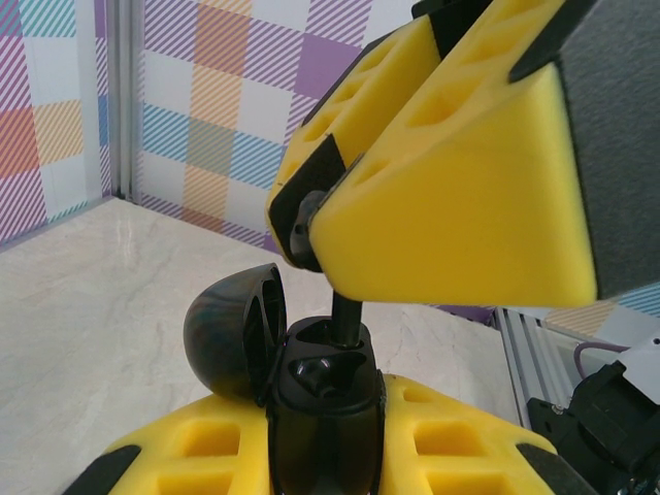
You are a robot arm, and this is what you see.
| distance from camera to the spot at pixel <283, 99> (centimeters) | 65.7 |
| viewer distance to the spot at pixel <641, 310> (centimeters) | 66.8 |
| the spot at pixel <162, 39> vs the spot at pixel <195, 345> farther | spot at pixel <162, 39> |
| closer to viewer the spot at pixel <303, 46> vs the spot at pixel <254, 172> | spot at pixel <303, 46> |
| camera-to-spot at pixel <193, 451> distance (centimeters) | 6.5 |
